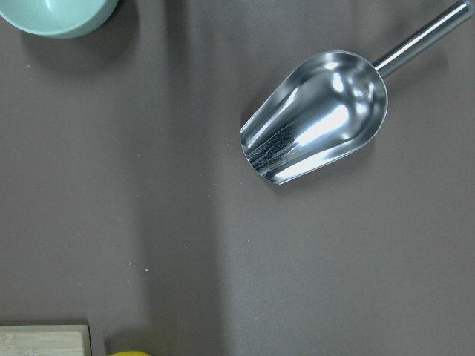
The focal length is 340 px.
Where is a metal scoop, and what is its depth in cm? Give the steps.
Pixel: (319, 118)
Endpoints: (328, 51), (386, 110)
Apparent size = √((386 − 328)² + (110 − 51)²) = 83 px
Real size ≈ 7.7 cm
Distance from the camera = focal length × real size / apparent size = 340 × 7.7 / 83 = 31.5 cm
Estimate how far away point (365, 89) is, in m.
0.329
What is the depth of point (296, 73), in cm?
32.9
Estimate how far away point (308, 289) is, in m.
0.374
